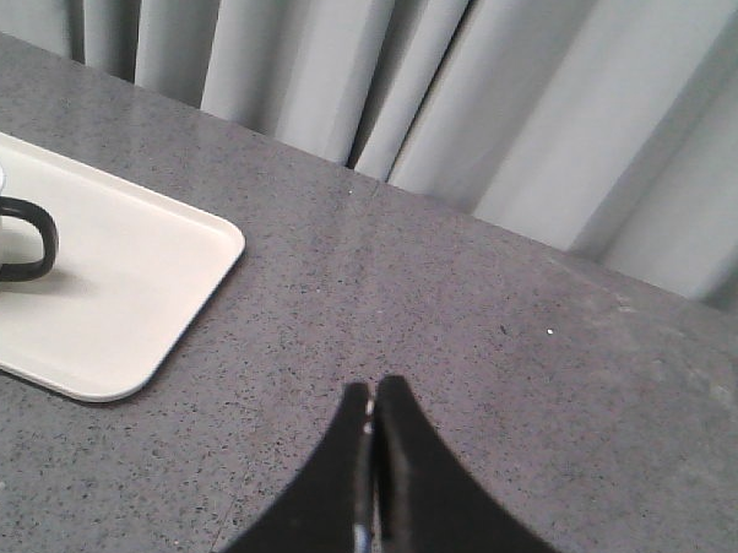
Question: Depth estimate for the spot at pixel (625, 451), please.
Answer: Approx. 500 mm

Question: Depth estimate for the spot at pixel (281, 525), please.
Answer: Approx. 70 mm

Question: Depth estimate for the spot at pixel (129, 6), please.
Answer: Approx. 702 mm

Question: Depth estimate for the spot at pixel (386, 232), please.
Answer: Approx. 643 mm

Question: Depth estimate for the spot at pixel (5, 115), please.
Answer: Approx. 591 mm

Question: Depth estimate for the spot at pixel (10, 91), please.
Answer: Approx. 625 mm

